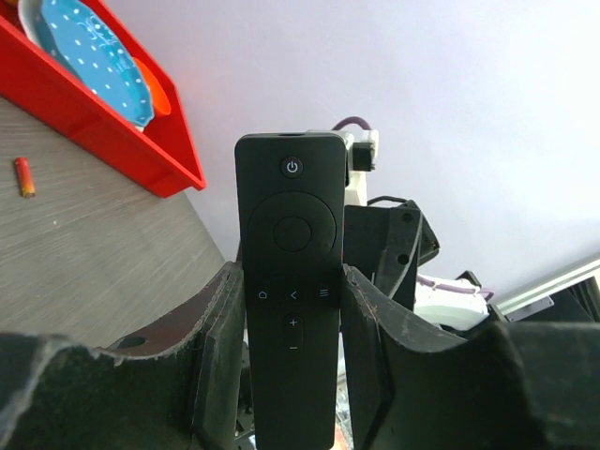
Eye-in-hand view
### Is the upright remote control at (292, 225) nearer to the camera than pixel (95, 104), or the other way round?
the upright remote control at (292, 225)

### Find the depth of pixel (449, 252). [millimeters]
817 millimeters

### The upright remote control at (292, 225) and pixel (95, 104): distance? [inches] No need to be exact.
16 inches

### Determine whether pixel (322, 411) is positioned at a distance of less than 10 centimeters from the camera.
no

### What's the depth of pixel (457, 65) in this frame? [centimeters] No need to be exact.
73 centimeters

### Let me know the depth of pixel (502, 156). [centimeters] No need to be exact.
77 centimeters

